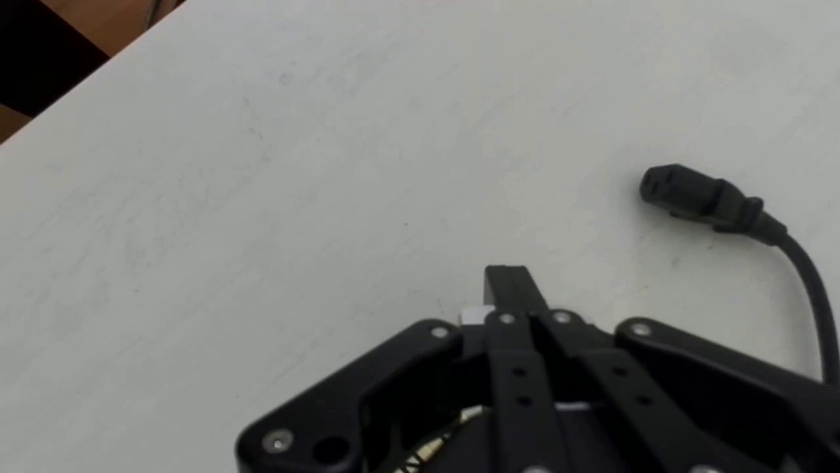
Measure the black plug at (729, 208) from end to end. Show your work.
Real size ≈ 6.1 cm
Edges: (642, 178), (786, 228)
Size in the image = √((786 - 642)² + (228 - 178)²) = 152 px
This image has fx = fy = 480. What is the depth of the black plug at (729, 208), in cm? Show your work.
Depth = focal length × real size / size in the image = 480 × 6.1 / 152 = 19.3 cm
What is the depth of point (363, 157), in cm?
19.9
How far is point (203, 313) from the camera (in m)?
0.190
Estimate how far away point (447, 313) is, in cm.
19.8
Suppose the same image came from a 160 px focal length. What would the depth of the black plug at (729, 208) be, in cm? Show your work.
Depth = focal length × real size / size in the image = 160 × 6.1 / 152 = 6.4 cm
